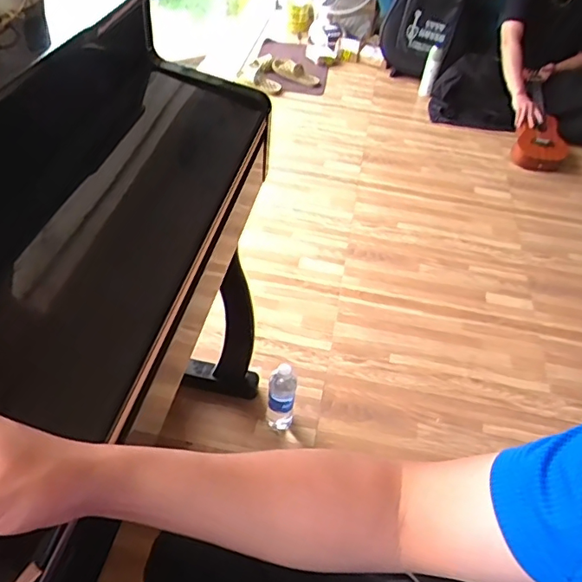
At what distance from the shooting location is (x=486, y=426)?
4.245ft

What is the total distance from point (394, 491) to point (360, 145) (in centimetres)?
177.5

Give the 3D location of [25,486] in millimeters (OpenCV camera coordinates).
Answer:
(-149, 109, 291)

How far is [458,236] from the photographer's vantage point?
174.4 cm

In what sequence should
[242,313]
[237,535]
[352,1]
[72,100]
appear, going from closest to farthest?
[237,535], [72,100], [242,313], [352,1]

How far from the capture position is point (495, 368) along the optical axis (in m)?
1.404

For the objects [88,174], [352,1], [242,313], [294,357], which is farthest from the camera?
[352,1]

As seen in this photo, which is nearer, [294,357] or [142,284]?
[142,284]

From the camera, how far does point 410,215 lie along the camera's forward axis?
5.788 ft

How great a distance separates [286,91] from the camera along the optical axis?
87.22 inches

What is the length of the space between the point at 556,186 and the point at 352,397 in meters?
1.268

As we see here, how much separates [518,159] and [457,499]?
193.8 centimetres

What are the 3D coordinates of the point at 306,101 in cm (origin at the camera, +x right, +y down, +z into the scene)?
(6.3, -78.4, 215.6)

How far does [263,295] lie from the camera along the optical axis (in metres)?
1.496

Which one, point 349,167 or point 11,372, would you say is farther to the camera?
point 349,167

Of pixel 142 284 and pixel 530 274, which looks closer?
pixel 142 284

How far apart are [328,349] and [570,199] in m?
1.172

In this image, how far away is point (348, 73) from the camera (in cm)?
231.1

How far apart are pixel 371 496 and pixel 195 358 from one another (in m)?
0.979

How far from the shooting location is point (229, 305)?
3.695ft

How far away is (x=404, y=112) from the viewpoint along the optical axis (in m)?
2.155

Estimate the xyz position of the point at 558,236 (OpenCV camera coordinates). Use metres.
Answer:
(0.908, -0.184, 1.768)

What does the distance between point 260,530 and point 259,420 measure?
883mm
